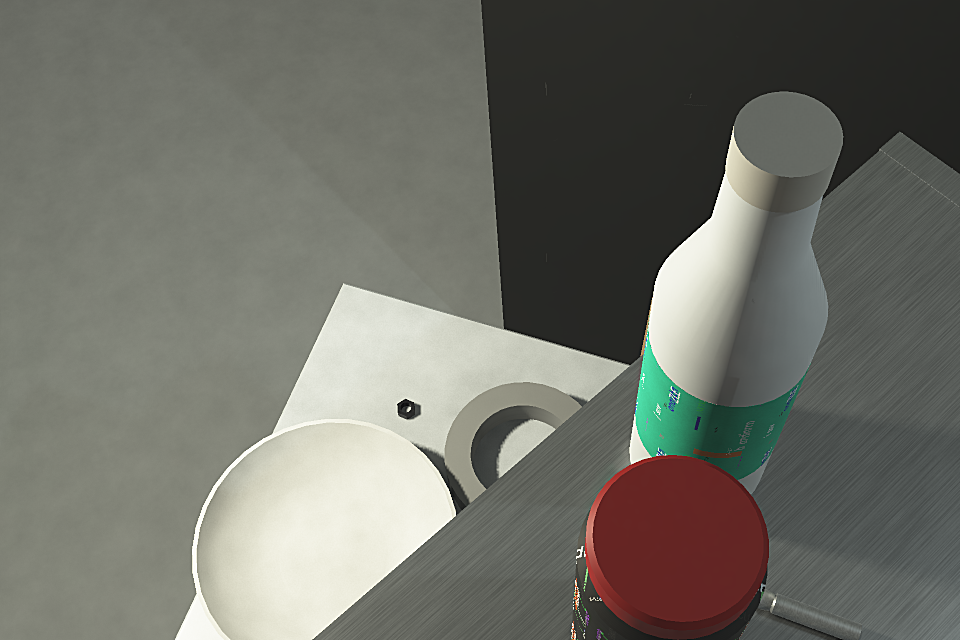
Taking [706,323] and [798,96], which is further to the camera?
[706,323]

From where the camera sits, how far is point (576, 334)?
166.9 centimetres

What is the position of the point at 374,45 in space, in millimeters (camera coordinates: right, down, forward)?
(-197, -512, 2172)

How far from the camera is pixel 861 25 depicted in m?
1.008

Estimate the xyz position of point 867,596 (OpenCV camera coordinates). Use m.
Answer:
(0.163, 0.116, 0.491)

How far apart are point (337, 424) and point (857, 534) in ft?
1.424

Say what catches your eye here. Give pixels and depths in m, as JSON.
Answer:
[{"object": "bottle", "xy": [742, 297], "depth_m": 0.369}, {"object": "jar", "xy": [670, 555], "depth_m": 0.351}]

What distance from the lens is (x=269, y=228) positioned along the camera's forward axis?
1983 mm

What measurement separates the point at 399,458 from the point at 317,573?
0.327ft

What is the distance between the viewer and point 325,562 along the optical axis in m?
0.833

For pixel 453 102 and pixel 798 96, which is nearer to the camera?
pixel 798 96

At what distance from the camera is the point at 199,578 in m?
0.795

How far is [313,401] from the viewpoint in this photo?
90.0 centimetres

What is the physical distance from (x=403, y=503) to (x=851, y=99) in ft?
1.900

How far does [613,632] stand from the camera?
1.192 ft

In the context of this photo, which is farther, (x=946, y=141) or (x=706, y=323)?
(x=946, y=141)

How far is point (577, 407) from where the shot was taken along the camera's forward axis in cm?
86.0

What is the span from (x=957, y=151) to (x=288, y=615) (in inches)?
29.29
